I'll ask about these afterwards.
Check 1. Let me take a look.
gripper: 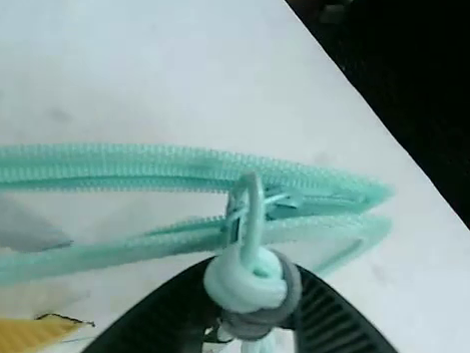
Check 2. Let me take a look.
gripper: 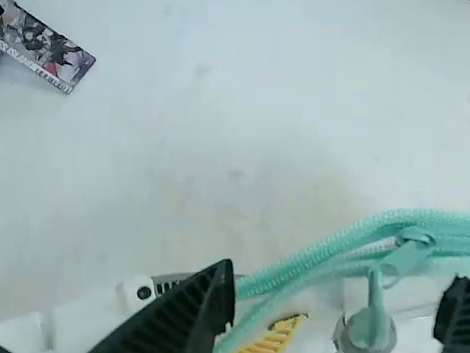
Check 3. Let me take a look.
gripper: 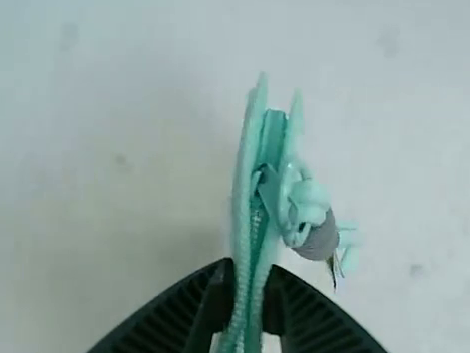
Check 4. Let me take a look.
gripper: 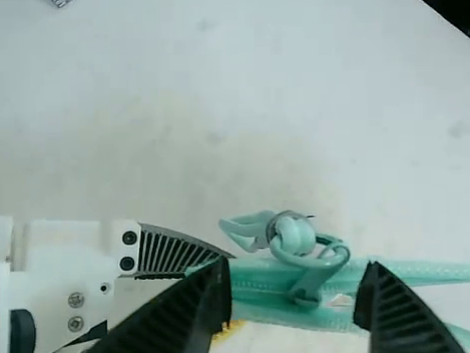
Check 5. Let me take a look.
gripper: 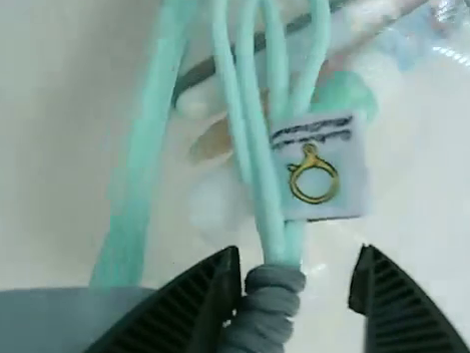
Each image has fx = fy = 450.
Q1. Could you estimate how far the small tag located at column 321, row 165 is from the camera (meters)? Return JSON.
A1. {"answer_m": 0.128}

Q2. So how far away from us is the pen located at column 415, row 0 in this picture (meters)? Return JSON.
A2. {"answer_m": 0.185}

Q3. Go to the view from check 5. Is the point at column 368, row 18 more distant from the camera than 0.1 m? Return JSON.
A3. {"answer": true}

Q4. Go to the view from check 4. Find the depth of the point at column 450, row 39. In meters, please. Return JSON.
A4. {"answer_m": 0.434}

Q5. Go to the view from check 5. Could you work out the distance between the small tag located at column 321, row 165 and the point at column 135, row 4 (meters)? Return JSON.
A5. {"answer_m": 0.119}

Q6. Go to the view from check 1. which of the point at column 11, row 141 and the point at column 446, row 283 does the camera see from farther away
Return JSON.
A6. {"answer": "point at column 446, row 283"}

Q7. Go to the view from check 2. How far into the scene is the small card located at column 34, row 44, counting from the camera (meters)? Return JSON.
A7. {"answer_m": 0.465}

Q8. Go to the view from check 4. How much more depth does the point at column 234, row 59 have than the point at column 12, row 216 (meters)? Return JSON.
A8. {"answer_m": 0.065}

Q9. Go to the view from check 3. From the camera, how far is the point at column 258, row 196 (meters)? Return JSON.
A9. {"answer_m": 0.149}

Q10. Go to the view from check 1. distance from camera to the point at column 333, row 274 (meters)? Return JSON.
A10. {"answer_m": 0.362}

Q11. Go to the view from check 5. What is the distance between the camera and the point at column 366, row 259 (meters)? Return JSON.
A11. {"answer_m": 0.121}

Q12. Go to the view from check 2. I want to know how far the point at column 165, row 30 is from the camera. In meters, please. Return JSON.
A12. {"answer_m": 0.472}

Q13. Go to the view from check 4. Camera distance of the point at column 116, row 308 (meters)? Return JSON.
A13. {"answer_m": 0.180}

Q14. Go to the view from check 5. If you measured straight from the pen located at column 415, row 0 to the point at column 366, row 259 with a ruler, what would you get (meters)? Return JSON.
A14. {"answer_m": 0.120}

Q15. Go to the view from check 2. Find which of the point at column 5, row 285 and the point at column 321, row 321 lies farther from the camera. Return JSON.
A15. {"answer": "point at column 5, row 285"}

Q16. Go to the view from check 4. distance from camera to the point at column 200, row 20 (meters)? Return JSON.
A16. {"answer_m": 0.436}

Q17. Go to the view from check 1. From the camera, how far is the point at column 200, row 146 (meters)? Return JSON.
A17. {"answer_m": 0.367}

